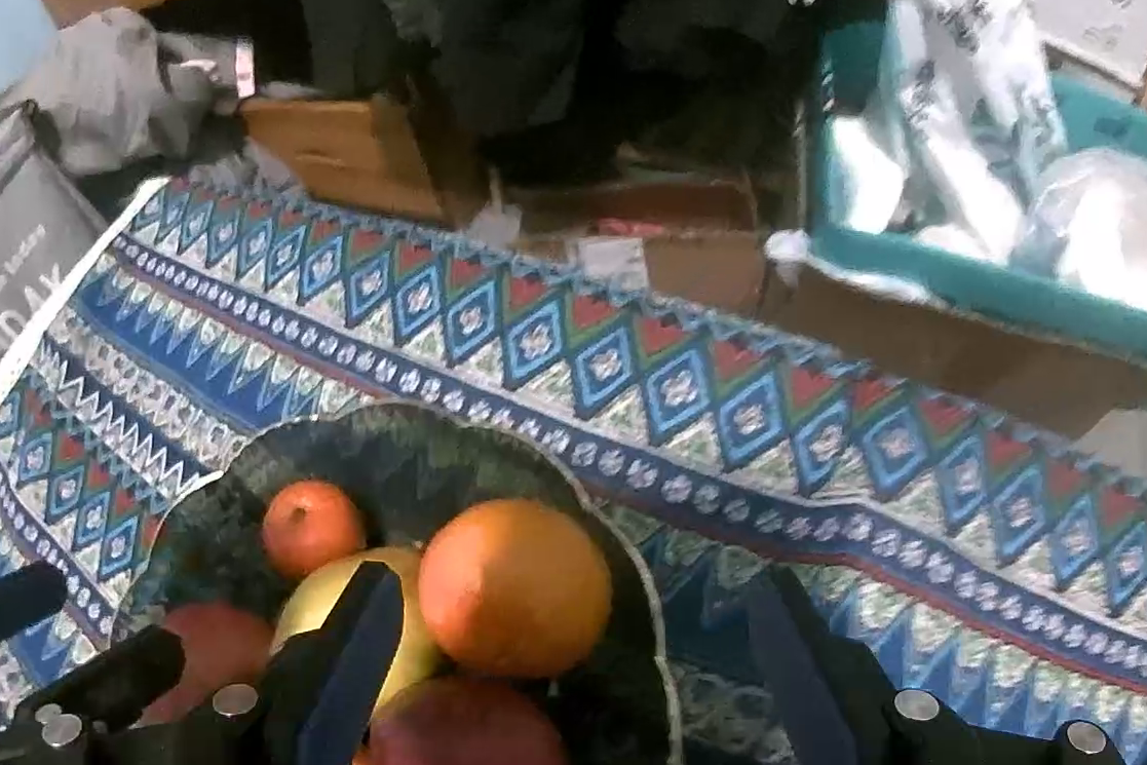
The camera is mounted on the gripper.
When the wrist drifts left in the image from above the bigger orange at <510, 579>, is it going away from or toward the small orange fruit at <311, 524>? toward
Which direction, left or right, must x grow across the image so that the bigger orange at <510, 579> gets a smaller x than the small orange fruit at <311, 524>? left
